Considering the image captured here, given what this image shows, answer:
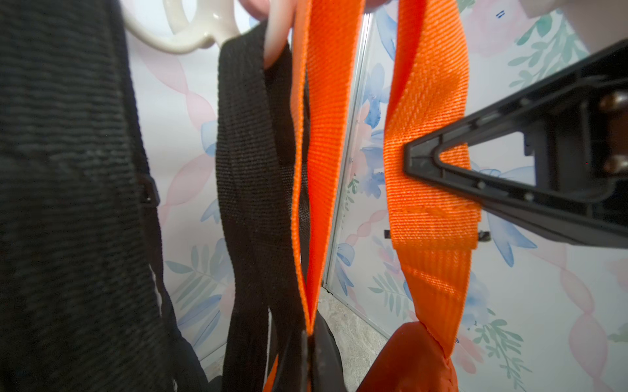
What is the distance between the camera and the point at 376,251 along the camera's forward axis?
1.787 ft

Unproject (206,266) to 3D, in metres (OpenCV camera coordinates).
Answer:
(-0.180, 0.110, 0.382)

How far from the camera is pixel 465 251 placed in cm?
10.9

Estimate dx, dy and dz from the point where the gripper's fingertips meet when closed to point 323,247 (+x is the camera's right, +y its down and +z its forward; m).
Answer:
(0.005, -0.034, -0.014)

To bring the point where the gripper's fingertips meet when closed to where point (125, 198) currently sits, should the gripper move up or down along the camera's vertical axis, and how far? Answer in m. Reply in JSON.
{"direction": "up", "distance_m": 0.051}

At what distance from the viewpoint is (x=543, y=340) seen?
356 mm

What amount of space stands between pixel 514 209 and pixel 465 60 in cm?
6.3

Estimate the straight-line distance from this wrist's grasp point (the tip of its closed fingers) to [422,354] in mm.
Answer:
118

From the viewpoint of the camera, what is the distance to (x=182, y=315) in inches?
14.77

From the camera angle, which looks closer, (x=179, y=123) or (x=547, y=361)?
(x=179, y=123)

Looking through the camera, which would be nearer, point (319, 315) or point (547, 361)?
point (319, 315)

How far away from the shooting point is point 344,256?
62.0 cm

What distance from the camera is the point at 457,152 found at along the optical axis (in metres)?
0.103

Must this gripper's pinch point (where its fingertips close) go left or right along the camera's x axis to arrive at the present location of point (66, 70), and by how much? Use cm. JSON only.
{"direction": "left", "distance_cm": 5.4}

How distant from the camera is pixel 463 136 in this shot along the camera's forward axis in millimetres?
99

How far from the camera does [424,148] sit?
10.4 centimetres

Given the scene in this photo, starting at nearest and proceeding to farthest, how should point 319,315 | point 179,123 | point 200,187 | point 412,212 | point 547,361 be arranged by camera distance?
point 319,315, point 412,212, point 179,123, point 200,187, point 547,361

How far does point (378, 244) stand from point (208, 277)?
379 millimetres

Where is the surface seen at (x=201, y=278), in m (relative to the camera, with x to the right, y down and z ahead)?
(-0.187, 0.128, 0.382)

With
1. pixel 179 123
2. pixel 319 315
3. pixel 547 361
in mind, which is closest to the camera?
pixel 319 315

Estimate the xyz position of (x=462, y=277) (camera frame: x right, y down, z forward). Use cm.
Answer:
(8.2, 3.9, 11.8)

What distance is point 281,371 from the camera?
6.3 cm

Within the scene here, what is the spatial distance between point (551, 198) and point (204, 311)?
47.5 centimetres

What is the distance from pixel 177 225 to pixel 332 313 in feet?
1.325

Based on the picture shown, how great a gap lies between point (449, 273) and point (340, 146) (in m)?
0.099

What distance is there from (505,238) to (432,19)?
1.348 ft
